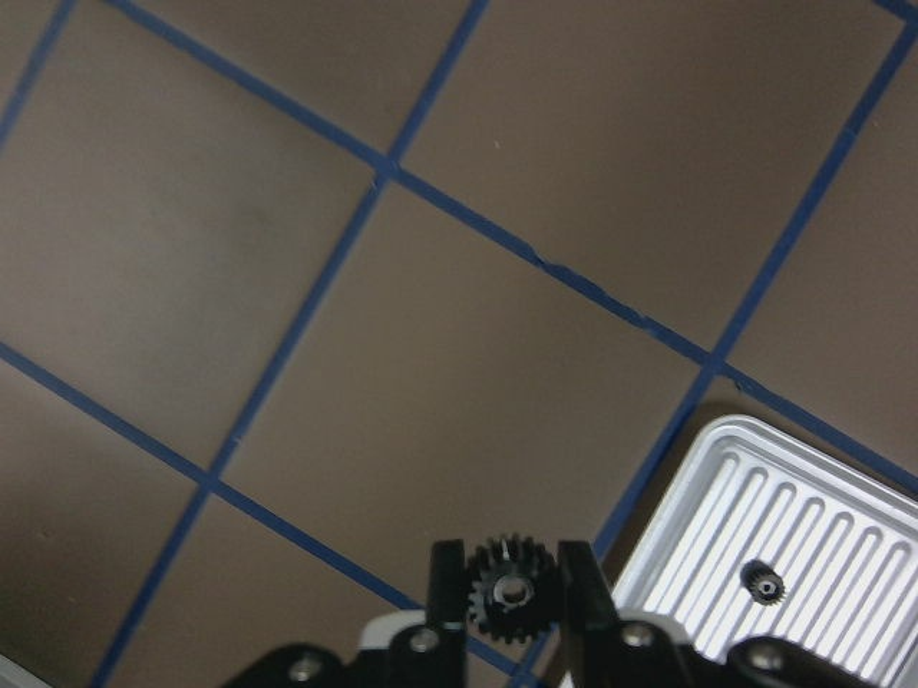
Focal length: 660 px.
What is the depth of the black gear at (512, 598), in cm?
14.2
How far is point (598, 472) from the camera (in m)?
0.426
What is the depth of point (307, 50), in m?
0.425
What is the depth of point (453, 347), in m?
0.428
